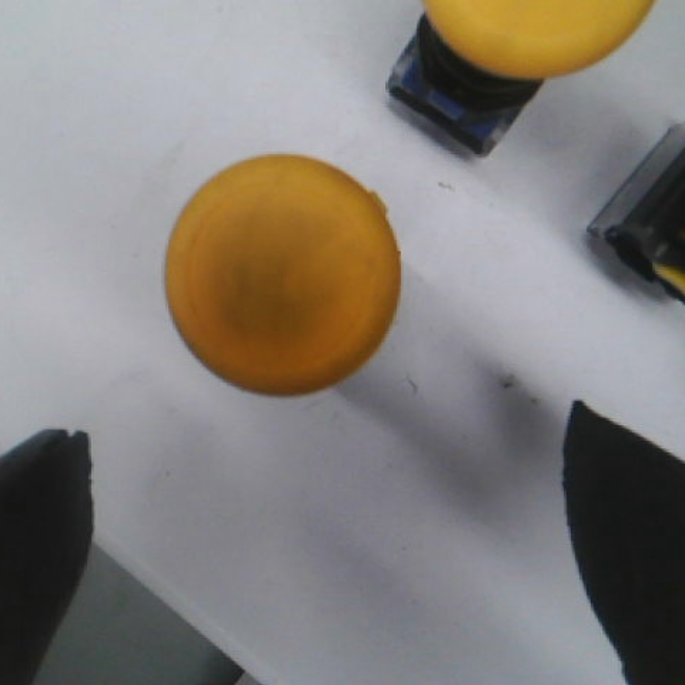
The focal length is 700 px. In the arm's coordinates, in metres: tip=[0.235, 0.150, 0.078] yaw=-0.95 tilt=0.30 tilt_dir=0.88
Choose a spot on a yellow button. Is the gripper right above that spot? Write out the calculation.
Yellow button: pixel (284, 260)
Where the gripper would land: (338, 417)
Gap right in the picture ~ -0.007 m
Gap up in the picture ~ 0.042 m
Picture right, in the arm's axes = (cos(yaw), sin(yaw)) = (cos(-0.95), sin(-0.95)) = (0.582, -0.813)
Picture up, in the arm's axes = (-sin(yaw), cos(yaw)) = (0.813, 0.582)
Move = gap right * picture right + gap up * picture up = -0.007 * (0.582, -0.813) + 0.042 * (0.813, 0.582) = (0.030, 0.030) m
Goal = tip + move = (0.235, 0.150) + (0.030, 0.030) = (0.265, 0.180) m
Length of the move = sqrt(0.030**2 + 0.030**2) = 0.042 m
Lined up (within 0.02 m)? 0.042 >= 0.02, so no
